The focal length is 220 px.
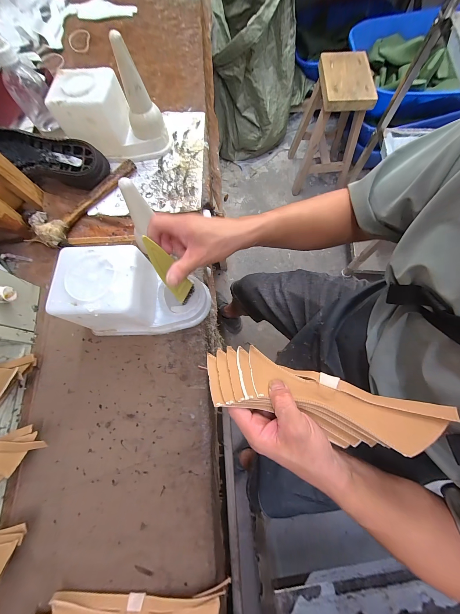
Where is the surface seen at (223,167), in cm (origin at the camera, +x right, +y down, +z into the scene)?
(-4.2, -87.2, 137.5)

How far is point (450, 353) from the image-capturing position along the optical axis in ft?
0.765

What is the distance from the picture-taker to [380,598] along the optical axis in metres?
0.449

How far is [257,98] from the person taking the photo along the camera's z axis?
44.18 inches

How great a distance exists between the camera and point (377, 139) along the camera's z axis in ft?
2.730

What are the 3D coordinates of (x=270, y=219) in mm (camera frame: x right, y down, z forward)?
(54, -118, 298)

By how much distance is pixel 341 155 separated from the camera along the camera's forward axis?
1.350m

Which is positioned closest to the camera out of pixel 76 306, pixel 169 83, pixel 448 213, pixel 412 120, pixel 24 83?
pixel 448 213

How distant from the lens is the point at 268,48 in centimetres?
106.0

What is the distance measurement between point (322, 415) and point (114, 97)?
647 mm

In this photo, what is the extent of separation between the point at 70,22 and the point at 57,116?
630mm

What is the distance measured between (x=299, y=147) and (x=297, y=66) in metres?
0.363

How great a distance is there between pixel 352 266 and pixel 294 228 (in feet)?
2.516

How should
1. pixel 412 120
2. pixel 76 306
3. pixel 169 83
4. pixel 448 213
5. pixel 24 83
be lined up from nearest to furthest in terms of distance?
1. pixel 448 213
2. pixel 76 306
3. pixel 24 83
4. pixel 169 83
5. pixel 412 120

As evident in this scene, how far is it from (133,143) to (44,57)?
1.762 ft

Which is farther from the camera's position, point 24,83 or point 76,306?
point 24,83

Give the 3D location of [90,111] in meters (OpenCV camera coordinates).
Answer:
(-0.258, -0.361, 0.409)

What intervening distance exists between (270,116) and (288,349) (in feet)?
4.295

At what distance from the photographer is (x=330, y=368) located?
1.490 feet

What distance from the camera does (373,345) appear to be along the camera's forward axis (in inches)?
13.34

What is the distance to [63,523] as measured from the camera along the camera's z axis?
30.2 centimetres

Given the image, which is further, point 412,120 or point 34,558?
point 412,120
